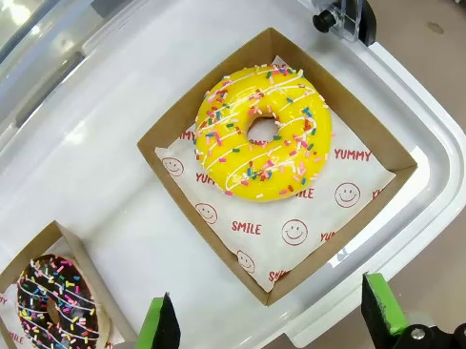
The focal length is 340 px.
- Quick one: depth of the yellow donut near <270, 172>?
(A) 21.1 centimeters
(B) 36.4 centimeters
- A
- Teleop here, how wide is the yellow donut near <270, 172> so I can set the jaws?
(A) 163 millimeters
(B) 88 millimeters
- B
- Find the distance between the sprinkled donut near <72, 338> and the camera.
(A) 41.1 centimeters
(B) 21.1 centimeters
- B
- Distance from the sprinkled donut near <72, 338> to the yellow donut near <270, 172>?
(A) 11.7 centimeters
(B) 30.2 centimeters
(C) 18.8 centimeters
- C
